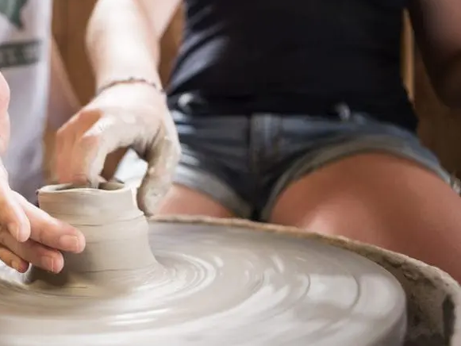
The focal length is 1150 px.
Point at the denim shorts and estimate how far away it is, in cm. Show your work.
Position in the image: (275, 153)
Edge pixels: (118, 170), (418, 139)
Apparent size = sqrt((418 - 118)^2 + (170 - 139)^2) = 302 px
True size: about 35.4 cm
Distance = focal length * true size / apparent size = 1150 * 35.4 / 302 = 134.8 cm
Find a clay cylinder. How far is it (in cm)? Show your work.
Position in the image: (101, 235)
Edge pixels: (63, 186), (134, 282)
Apparent size = sqrt((134 - 63)^2 + (282 - 186)^2) = 119 px
True size: about 10.8 cm
Distance = focal length * true size / apparent size = 1150 * 10.8 / 119 = 104.4 cm
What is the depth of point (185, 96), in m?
1.46
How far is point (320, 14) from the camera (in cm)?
139.5
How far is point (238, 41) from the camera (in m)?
1.43
